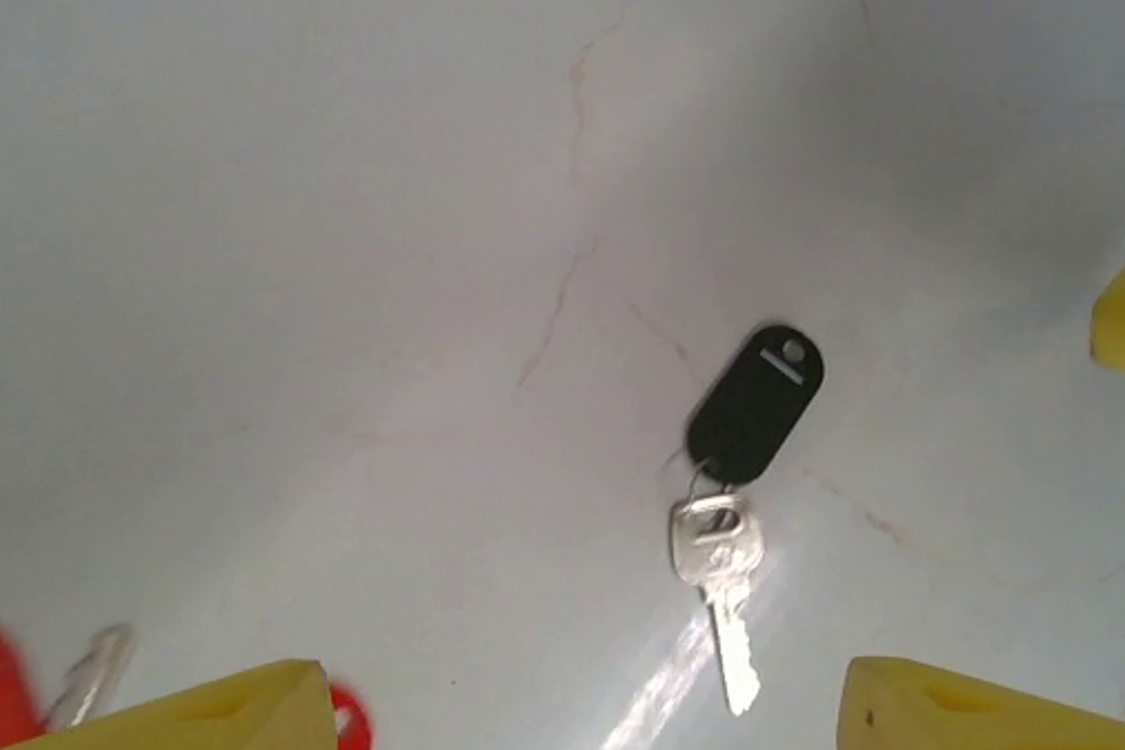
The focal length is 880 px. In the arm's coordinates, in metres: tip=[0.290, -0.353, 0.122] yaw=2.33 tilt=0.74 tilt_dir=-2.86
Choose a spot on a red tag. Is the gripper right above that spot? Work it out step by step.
Red tag: at (356, 733)
Spot straight below the gripper: (402, 629)
Error right in the picture ≈ -0.009 m
Error up in the picture ≈ -0.020 m
Picture right, in the arm's axes = (cos(yaw), sin(yaw)) = (cos(2.33), sin(2.33)) = (-0.688, 0.725)
Picture up, in the arm's axes = (-sin(yaw), cos(yaw)) = (-0.725, -0.688)
Move = error right × picture right + error up × picture up = -0.009 × (-0.688, 0.725) + (-0.020) × (-0.725, -0.688) = (0.021, 0.007) m
New position = tip + move = (0.290, -0.353) + (0.021, 0.007) = (0.311, -0.346) m
Length of the move = √(0.021² + 0.007²) = 0.022 m
Lined up (within 0.02 m)? 0.022 ≥ 0.02, so no
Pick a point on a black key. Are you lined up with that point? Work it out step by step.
Black key: at (737, 432)
Spot straight below the gripper: (402, 629)
Error right in the picture ≈ 0.081 m
Error up in the picture ≈ 0.045 m
Picture right, in the arm's axes = (cos(yaw), sin(yaw)) = (cos(2.33), sin(2.33)) = (-0.688, 0.725)
Picture up, in the arm's axes = (-sin(yaw), cos(yaw)) = (-0.725, -0.688)
Move = error right × picture right + error up × picture up = 0.081 × (-0.688, 0.725) + 0.045 × (-0.725, -0.688) = (-0.088, 0.028) m
New position = tip + move = (0.290, -0.353) + (-0.088, 0.028) = (0.202, -0.325) m
Length of the move = √((-0.088)² + 0.028²) = 0.092 m
Lined up (within 0.02 m)? 0.092 ≥ 0.02, so no
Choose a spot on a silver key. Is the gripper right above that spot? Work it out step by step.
Silver key: at (717, 535)
Spot straight below the gripper: (402, 629)
Error right in the picture ≈ 0.077 m
Error up in the picture ≈ 0.020 m
Picture right, in the arm's axes = (cos(yaw), sin(yaw)) = (cos(2.33), sin(2.33)) = (-0.688, 0.725)
Picture up, in the arm's axes = (-sin(yaw), cos(yaw)) = (-0.725, -0.688)
Move = error right × picture right + error up × picture up = 0.077 × (-0.688, 0.725) + 0.020 × (-0.725, -0.688) = (-0.067, 0.042) m
New position = tip + move = (0.290, -0.353) + (-0.067, 0.042) = (0.223, -0.311) m
Length of the move = √((-0.067)² + 0.042²) = 0.079 m
Lined up (within 0.02 m)? 0.079 ≥ 0.02, so no
